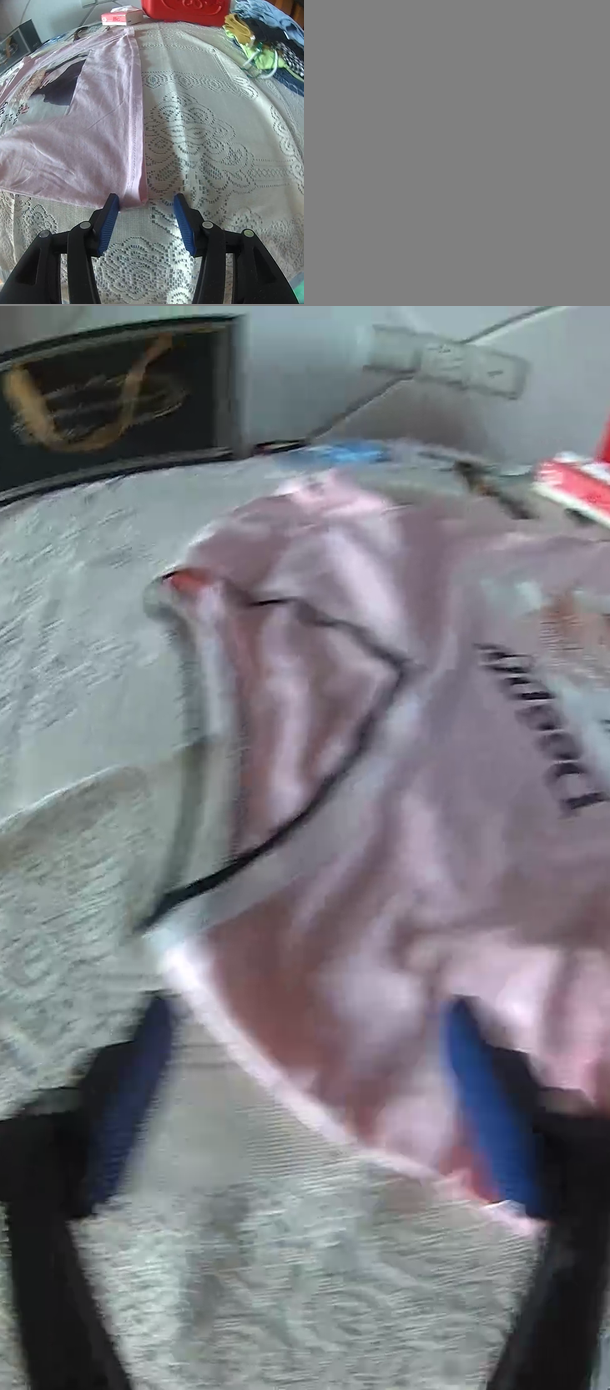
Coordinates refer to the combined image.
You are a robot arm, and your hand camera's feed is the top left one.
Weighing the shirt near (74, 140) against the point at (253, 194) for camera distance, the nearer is the point at (253, 194).
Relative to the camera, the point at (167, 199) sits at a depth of 12.3 centimetres.
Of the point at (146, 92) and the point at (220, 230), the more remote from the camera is the point at (146, 92).
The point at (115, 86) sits 18.2 centimetres from the camera.
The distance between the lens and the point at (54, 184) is 12.8 centimetres.
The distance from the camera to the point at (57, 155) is 14.1 centimetres.
